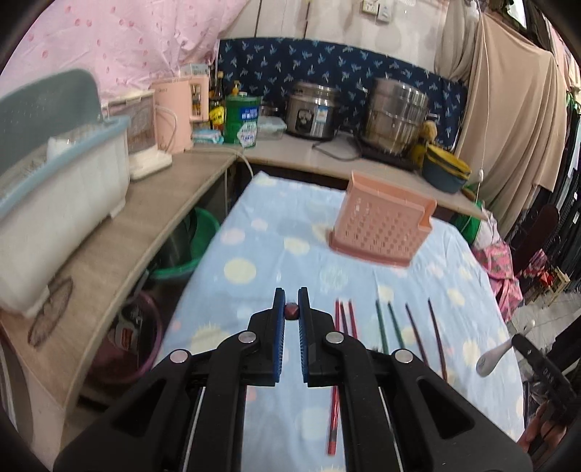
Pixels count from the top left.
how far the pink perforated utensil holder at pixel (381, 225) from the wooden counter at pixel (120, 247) ~46 centimeters
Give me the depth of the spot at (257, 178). ~63 centimeters
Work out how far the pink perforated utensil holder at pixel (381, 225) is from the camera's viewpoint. ~38 centimeters
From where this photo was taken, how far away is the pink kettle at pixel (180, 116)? ~55 centimeters
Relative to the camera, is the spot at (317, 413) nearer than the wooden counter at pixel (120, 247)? Yep
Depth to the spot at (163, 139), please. ~55 centimeters
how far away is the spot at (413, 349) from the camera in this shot ~29 centimeters
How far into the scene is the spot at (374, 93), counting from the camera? ~75 centimeters
